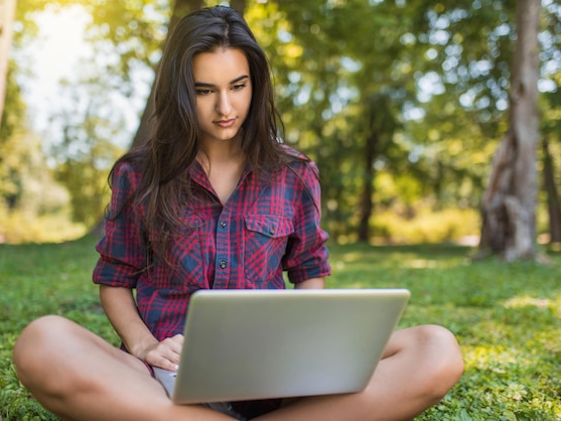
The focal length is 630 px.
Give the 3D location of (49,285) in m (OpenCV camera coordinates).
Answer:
(-1.91, 0.62, 5.19)

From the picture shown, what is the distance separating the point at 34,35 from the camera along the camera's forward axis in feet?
49.1

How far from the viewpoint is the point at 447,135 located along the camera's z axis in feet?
49.5

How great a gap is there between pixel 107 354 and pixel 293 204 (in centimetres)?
89

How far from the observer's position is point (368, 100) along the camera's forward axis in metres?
14.3

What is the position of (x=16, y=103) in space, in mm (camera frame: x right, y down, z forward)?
(-6357, -2584, 15089)

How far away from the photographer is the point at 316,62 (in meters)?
12.1

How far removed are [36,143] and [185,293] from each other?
2189cm

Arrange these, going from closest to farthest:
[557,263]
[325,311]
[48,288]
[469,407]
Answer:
[325,311], [469,407], [48,288], [557,263]

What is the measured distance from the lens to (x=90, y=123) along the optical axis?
21338 mm

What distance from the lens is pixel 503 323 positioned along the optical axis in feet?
13.4

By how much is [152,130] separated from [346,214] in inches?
500

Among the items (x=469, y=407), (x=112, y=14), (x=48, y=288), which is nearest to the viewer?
(x=469, y=407)

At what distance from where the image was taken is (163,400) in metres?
1.53

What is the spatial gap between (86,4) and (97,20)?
0.42m

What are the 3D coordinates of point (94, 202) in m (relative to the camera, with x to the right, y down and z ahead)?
(-5.94, -0.24, 20.00)

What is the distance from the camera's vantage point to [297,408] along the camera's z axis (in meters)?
1.71

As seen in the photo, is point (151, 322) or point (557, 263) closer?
point (151, 322)

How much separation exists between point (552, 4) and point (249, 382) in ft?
41.1

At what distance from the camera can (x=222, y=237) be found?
6.62 ft

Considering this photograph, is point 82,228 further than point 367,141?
Yes

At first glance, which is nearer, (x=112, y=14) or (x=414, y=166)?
(x=112, y=14)

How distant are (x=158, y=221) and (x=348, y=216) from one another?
12.8 meters
